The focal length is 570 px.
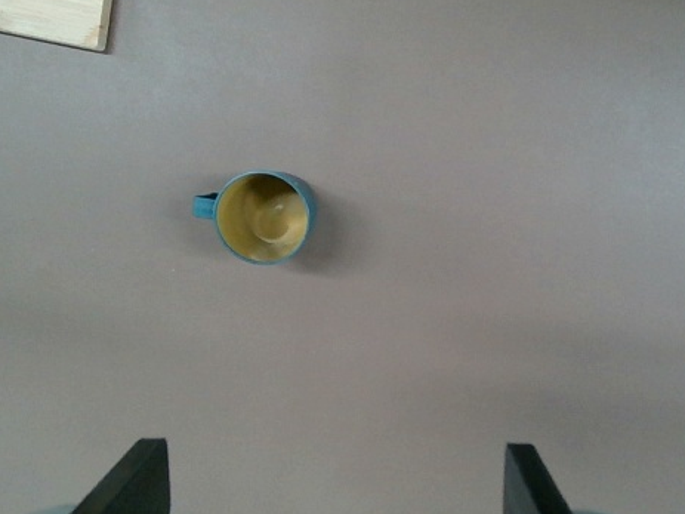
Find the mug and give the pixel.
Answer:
(262, 217)

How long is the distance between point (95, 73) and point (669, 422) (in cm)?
69.9

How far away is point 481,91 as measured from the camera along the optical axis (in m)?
0.56

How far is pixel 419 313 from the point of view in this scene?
1.953 ft

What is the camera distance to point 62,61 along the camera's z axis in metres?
0.58

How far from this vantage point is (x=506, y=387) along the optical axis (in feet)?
1.97

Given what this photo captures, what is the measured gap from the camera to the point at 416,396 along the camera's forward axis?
23.99 inches

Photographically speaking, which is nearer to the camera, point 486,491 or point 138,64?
point 138,64

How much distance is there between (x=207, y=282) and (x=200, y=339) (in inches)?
2.47

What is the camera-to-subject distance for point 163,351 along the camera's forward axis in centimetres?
61.9

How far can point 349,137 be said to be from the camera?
57.2 cm

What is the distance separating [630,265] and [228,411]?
45.1 cm

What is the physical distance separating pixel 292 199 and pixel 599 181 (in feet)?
1.03

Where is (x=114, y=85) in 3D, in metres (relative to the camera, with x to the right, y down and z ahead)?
(-0.225, -0.171, 0.578)

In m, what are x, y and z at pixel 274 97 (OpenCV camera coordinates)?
(-0.067, -0.159, 0.570)

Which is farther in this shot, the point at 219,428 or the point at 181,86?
the point at 219,428

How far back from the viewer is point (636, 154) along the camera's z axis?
557 mm
